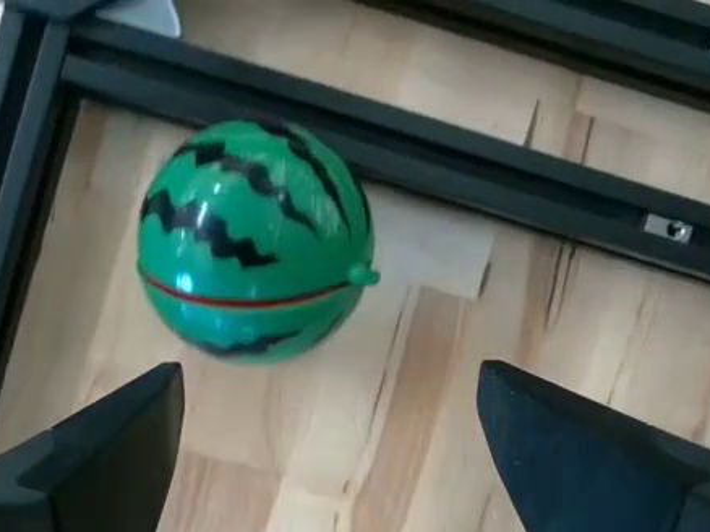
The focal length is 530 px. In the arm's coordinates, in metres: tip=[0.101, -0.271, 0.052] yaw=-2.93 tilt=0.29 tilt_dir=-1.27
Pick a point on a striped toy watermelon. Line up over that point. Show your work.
Striped toy watermelon: at (239, 307)
Going straight down, the gripper lands at: (322, 335)
Gap right in the picture: about -0.021 m
Gap up in the picture: about 0.015 m
Picture right, in the arm's axes = (cos(yaw), sin(yaw)) = (cos(-2.93), sin(-2.93)) = (-0.978, -0.210)
Picture up, in the arm's axes = (-sin(yaw), cos(yaw)) = (0.210, -0.978)
Move = gap right * picture right + gap up * picture up = -0.021 * (-0.978, -0.210) + 0.015 * (0.210, -0.978) = (0.024, -0.010) m
New position = tip + move = (0.101, -0.271) + (0.024, -0.010) = (0.125, -0.281) m
Length of the move = sqrt(0.024^2 + (-0.010)^2) = 0.026 m
Lined up before the move (within 0.02 m)? 0.026 >= 0.02, so no
